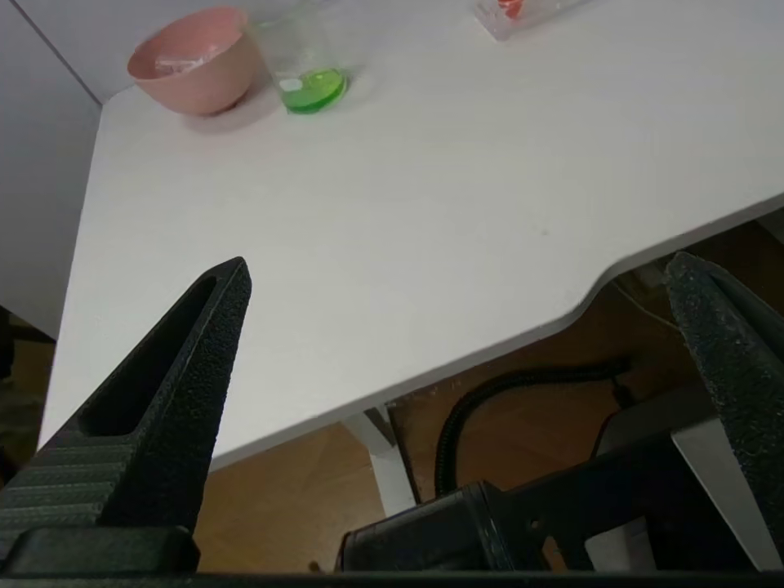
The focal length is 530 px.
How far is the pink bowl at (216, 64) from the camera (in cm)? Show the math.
Actual span ~ 12.5 cm
Edges: (146, 92), (250, 40)
Span in the image = sqrt((250 - 146)**2 + (92 - 40)**2) = 116 px
Depth = focal length * actual span / span in the image = 530 * 12.5 / 116 = 57.1 cm
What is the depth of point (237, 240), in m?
0.478
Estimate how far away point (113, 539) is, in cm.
6.1
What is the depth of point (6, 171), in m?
0.772
